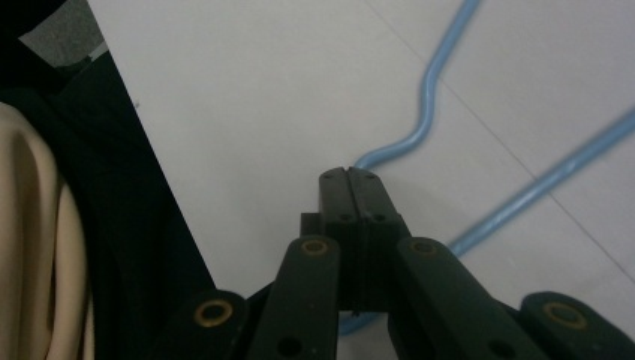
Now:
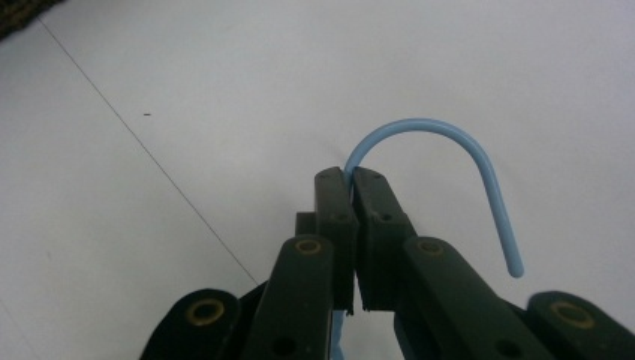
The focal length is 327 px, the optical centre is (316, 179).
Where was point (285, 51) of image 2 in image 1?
out of view
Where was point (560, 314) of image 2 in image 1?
on the gripper
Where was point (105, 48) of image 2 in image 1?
out of view
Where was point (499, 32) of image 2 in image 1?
out of view
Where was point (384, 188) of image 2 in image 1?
on the gripper
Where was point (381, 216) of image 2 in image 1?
on the gripper
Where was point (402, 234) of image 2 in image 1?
on the gripper
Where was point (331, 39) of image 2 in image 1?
out of view
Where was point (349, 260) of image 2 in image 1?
on the gripper
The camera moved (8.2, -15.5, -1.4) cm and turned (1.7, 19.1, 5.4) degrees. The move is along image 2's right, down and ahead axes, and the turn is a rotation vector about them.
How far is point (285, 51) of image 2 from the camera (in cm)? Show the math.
In image 1: out of view, so can't triangulate
Estimated depth ≈ 17.8 cm
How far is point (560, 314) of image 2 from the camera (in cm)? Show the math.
In image 1: it moves with the camera, so can't triangulate
Estimated depth ≈ 5.3 cm
